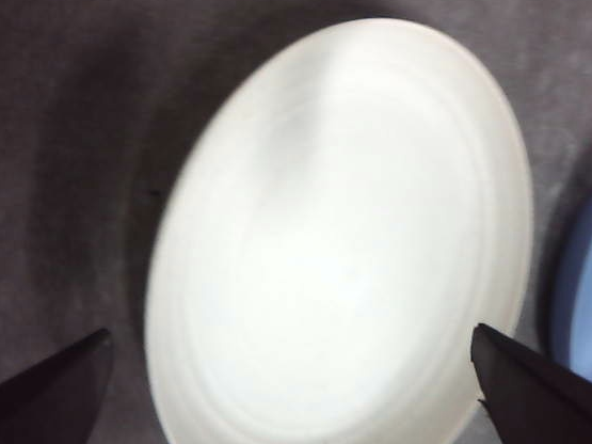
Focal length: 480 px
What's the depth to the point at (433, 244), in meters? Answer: 0.251 m
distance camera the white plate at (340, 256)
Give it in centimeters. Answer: 21.8 cm
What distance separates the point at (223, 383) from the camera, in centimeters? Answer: 18.9 cm
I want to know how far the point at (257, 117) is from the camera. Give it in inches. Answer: 6.9 in
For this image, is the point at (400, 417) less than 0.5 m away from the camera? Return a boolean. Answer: true
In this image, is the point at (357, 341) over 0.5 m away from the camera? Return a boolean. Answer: false
